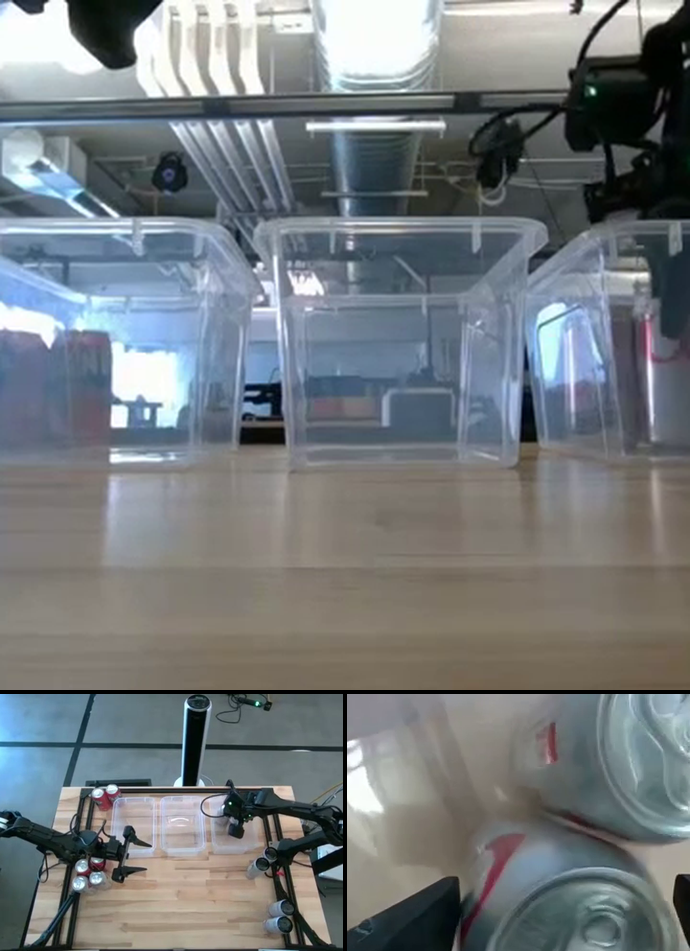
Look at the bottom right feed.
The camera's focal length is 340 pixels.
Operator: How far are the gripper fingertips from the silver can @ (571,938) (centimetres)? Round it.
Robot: I estimate 2 cm.
